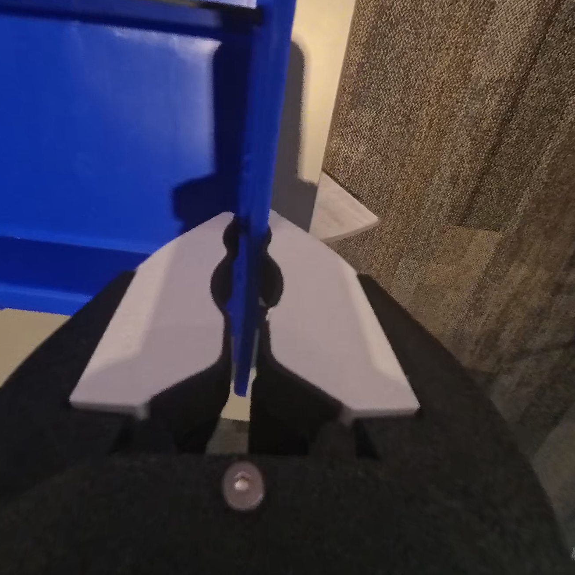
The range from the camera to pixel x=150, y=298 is 8.4 centimeters.
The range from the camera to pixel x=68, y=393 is 6.3 centimeters.
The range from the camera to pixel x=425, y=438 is 6.6 centimeters.
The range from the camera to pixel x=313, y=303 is 8.8 centimeters.
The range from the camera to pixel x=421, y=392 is 7.3 centimeters.
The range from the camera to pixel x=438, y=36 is 76.9 centimeters.
